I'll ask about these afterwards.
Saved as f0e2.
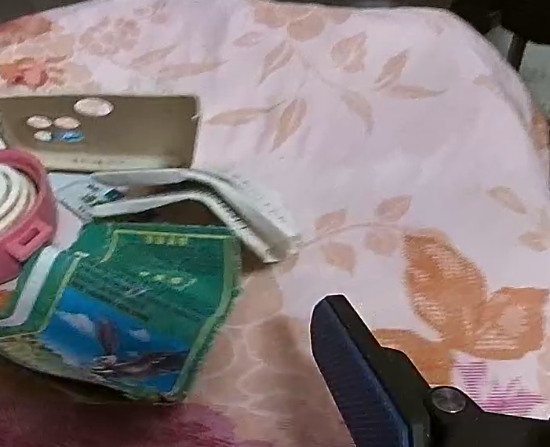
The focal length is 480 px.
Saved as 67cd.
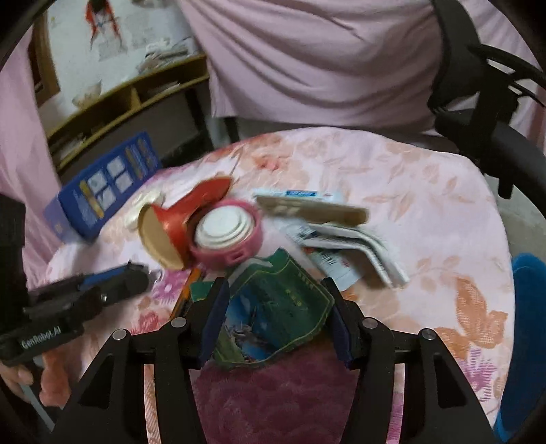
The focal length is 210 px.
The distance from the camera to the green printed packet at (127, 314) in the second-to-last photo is 13.5 cm.
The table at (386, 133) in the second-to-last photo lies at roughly 19.8 cm from the camera.
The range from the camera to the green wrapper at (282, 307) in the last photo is 10.0 cm.
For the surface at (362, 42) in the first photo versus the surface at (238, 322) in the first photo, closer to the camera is the surface at (238, 322) in the first photo.
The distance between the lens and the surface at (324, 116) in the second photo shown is 84.9 cm.
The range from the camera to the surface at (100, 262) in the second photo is 17.3 cm.
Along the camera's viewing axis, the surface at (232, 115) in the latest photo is 109.5 cm out.
